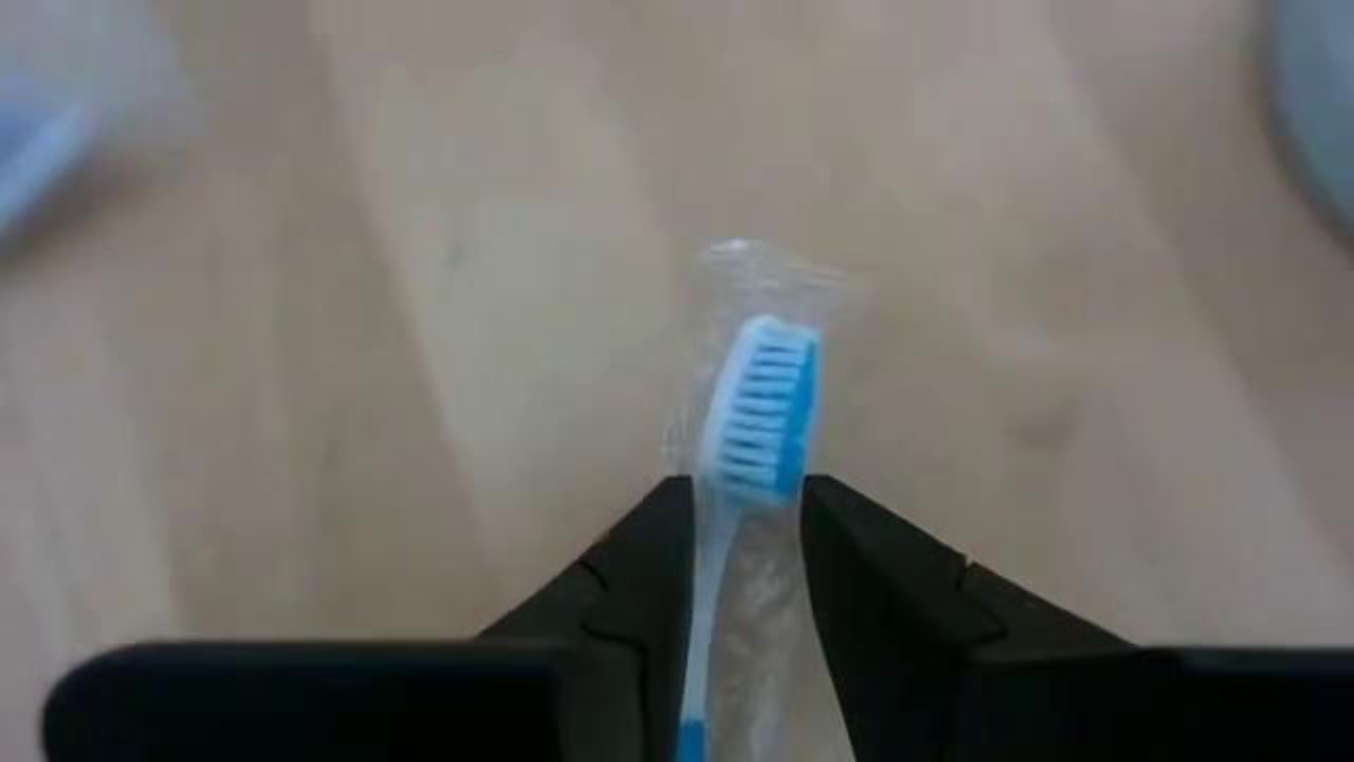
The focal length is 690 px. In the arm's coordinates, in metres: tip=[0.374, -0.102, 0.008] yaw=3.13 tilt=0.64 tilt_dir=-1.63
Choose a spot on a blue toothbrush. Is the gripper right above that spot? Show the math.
Blue toothbrush: pixel (758, 413)
Where the gripper would land: (746, 500)
Gap right in the image ~ 0.002 m
Gap up in the image ~ 0.013 m
Image right, in the arm's axes = (cos(yaw), sin(yaw)) = (cos(3.13), sin(3.13)) = (-1.000, 0.012)
Image up, in the arm's axes = (-sin(yaw), cos(yaw)) = (-0.012, -1.000)
Move = gap right * image right + gap up * image up = 0.002 * (-1.000, 0.012) + 0.013 * (-0.012, -1.000) = (-0.002, -0.013) m
Target = tip + move = (0.374, -0.102) + (-0.002, -0.013) = (0.372, -0.115) m
Distance to move = sqrt((-0.002)**2 + (-0.013)**2) = 0.013 m
Lined up (within 0.02 m)? 0.013 < 0.02, so yes
